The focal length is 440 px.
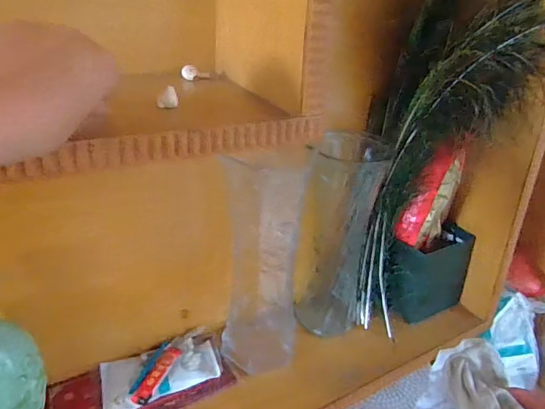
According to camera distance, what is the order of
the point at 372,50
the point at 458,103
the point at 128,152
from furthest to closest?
the point at 372,50 → the point at 458,103 → the point at 128,152

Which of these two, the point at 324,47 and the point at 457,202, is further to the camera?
the point at 457,202

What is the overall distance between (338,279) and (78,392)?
34.8 cm

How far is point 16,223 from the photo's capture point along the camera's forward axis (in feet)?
1.79

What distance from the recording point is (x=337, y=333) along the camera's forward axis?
65.2cm

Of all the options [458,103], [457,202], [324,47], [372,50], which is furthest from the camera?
[457,202]

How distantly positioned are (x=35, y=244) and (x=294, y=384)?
1.174ft

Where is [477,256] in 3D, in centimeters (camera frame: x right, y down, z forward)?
(32.0, 7.9, 66.6)

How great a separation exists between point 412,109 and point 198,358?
0.43 m

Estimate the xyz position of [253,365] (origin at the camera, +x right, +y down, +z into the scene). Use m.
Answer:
(-0.022, 0.206, 0.595)

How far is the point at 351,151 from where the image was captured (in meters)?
0.60

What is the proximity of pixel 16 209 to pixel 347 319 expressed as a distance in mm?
458

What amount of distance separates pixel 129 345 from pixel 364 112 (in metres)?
0.45

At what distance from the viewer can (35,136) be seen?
0.23 metres

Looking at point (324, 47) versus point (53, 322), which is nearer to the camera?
point (324, 47)

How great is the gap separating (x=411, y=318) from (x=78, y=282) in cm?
47.2

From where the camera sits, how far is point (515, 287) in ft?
2.43

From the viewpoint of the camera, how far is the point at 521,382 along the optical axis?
76.2 cm

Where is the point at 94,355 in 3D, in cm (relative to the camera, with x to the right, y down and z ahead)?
(-21.8, 18.5, 59.0)

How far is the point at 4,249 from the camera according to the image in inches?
21.26

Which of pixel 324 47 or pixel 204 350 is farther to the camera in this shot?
pixel 204 350

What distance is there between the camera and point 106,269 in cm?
60.4

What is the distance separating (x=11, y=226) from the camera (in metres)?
0.54
